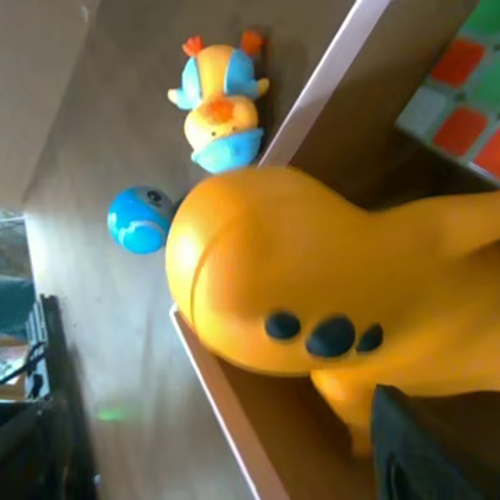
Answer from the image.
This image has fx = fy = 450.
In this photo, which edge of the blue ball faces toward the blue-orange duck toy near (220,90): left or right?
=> right
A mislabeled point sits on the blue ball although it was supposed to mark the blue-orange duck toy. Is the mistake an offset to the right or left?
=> left
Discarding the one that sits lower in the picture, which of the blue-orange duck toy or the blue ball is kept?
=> the blue-orange duck toy
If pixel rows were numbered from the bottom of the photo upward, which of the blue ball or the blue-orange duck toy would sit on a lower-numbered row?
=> the blue ball
